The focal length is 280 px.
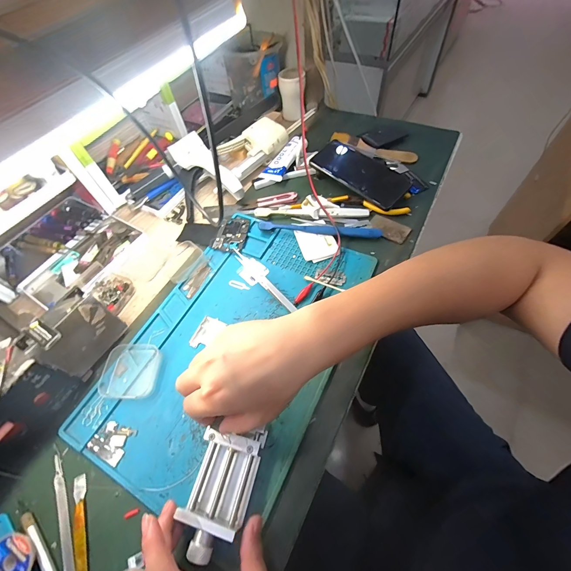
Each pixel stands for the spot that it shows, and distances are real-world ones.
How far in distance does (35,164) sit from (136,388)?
1.160 ft

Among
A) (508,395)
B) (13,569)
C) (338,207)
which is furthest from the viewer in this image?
(508,395)

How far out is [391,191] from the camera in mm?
456

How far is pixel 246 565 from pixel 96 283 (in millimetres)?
394

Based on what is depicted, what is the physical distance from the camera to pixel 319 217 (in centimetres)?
45.9

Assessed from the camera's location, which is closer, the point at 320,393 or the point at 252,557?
the point at 252,557

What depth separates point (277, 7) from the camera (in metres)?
0.54

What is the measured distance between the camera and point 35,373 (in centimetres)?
28.9

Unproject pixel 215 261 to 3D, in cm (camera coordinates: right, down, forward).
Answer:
(-10.6, -3.6, 43.2)

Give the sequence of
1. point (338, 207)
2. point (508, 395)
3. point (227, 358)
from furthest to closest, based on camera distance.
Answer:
point (508, 395)
point (338, 207)
point (227, 358)

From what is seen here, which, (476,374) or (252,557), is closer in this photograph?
(252,557)

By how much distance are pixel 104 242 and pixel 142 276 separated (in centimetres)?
11.2

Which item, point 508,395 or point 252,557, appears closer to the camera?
point 252,557

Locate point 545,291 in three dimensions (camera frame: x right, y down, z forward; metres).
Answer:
(0.216, 0.005, 0.236)

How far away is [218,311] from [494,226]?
1.42m

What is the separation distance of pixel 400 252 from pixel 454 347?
2.585 feet

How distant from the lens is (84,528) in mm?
278

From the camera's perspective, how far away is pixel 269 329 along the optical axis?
243 mm

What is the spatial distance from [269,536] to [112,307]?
33.7 cm

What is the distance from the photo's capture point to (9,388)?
27.1 cm

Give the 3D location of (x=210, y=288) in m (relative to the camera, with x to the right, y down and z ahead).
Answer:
(-0.108, 0.004, 0.410)

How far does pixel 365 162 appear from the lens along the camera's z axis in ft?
1.58

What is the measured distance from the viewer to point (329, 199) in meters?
0.47
